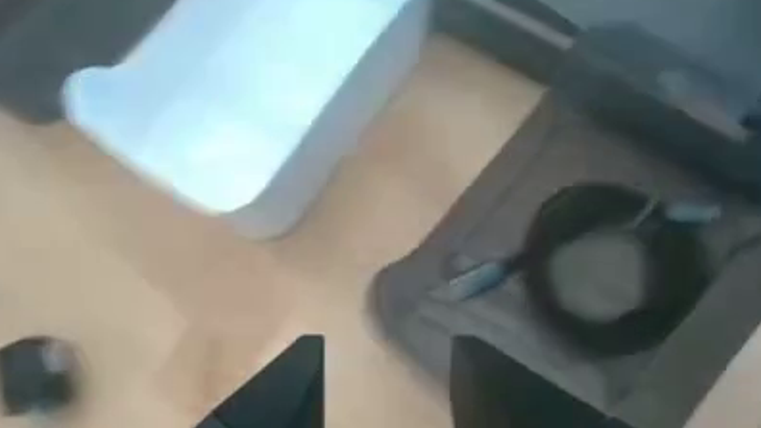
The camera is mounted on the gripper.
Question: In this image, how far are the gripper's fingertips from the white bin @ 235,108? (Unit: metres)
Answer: 0.329 metres

